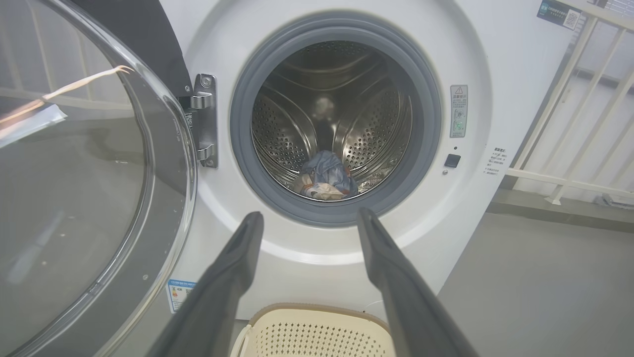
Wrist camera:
Q1. how far away is the open door at 74,173 from the camera in this shot
[inches]
A1. 7.2 inches.

Q2. Which is the more distant of the point at 547,234 and the point at 304,340?
A2. The point at 547,234.

Q3. Q: distance between the open door at 74,173 and the point at 547,234, in inches?
A3. 69.1 inches.

Q4. Need depth of the point at 77,322 from the camera. [inches]
A4. 8.5 inches.

Q5. Of the point at 550,215 and the point at 406,23, which is a longer way from the camera?
A5. The point at 550,215.

Q6. What's the depth to the point at 83,235, in inches?
A6. 8.2 inches.

